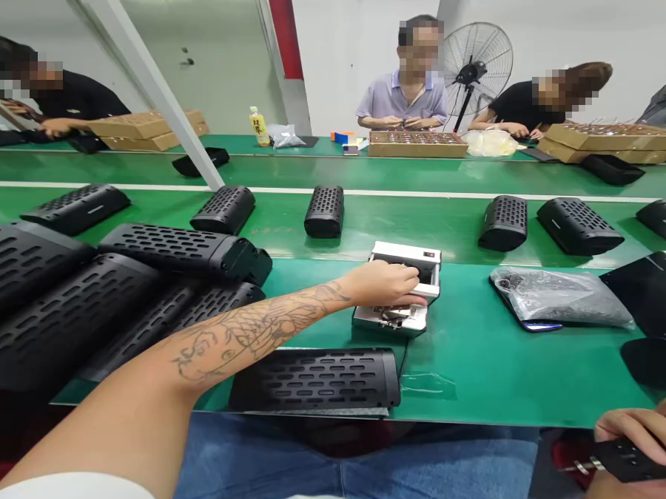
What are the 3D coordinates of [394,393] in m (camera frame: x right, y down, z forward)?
(0.083, 0.257, 0.296)

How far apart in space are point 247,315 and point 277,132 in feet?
4.633

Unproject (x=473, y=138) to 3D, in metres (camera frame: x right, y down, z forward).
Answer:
(0.685, -0.716, 1.102)

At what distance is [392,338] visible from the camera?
0.434 metres

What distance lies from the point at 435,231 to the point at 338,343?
1.636 feet

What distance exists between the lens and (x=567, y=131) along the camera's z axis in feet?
3.217

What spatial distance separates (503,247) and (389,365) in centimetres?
50.6

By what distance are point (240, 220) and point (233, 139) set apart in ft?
2.709

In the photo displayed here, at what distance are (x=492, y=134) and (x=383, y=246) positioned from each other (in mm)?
1155

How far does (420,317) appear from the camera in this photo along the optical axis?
388mm

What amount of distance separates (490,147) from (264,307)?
1.355m

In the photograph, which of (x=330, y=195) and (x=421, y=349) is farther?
(x=330, y=195)

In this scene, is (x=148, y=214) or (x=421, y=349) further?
(x=148, y=214)

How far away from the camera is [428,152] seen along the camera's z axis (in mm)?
1117

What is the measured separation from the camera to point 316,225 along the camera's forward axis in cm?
64.0

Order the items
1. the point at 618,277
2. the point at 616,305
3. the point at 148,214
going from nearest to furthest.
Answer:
the point at 616,305
the point at 618,277
the point at 148,214

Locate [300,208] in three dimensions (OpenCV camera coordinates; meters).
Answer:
(-0.109, -0.182, 0.817)

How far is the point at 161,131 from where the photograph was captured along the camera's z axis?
4.115 ft

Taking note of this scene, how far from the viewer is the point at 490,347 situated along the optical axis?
402 mm

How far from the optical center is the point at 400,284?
0.316 metres

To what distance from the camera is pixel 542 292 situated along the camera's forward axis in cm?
42.9

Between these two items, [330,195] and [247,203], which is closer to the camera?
[330,195]

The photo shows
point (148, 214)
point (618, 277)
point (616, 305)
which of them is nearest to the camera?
point (616, 305)
